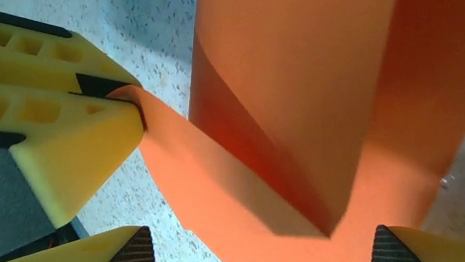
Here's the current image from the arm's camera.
1. what's the in-plane offset to the paper near [306, 7] from the tool tip's line
Right 0.011 metres, up 0.049 metres.
2. how far forward must the claw go to be level with the paper near [306, 7]
Approx. 0.035 metres.
